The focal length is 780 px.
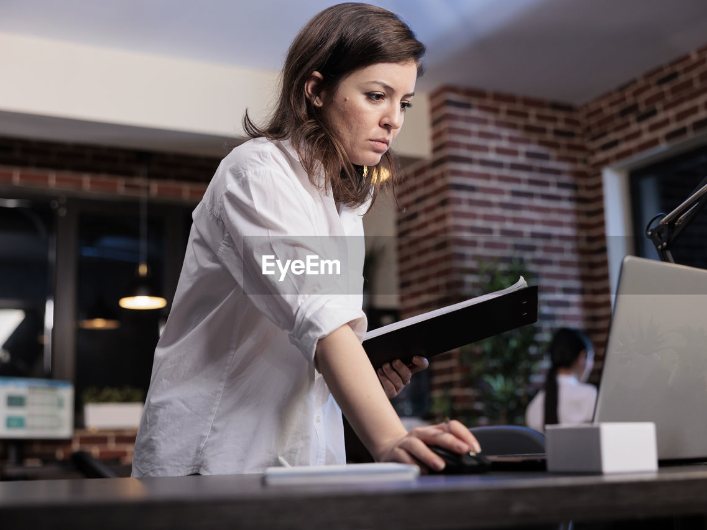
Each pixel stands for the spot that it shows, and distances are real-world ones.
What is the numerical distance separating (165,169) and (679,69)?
3.77 meters

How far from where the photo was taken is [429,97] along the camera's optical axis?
5.58 m

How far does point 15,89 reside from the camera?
460cm

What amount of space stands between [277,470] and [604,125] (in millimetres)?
5401

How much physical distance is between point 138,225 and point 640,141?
12.2ft

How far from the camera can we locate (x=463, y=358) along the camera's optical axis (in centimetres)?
498

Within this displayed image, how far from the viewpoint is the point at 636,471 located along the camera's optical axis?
2.65ft

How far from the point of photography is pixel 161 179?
6.09 meters

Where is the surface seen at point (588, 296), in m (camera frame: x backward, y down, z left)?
(-5.54, 0.23, -1.67)

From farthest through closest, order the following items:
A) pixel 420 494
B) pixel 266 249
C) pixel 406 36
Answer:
pixel 406 36
pixel 266 249
pixel 420 494

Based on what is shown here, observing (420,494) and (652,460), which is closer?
(420,494)

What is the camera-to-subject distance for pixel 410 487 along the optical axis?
0.62 metres

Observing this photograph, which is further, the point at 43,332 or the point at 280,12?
the point at 43,332

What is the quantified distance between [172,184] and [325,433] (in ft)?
16.9

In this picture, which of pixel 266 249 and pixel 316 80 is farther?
pixel 316 80

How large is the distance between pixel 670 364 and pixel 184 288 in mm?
728

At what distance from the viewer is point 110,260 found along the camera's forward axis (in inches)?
231

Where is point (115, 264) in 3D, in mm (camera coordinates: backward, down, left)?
(-5896, -5, 1784)

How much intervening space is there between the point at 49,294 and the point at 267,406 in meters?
4.88

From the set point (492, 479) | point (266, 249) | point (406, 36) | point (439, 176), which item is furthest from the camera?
point (439, 176)

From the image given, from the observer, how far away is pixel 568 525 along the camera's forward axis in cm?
139

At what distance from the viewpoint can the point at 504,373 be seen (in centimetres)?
489

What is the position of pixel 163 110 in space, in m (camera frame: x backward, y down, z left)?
(-4.94, -0.98, 1.20)
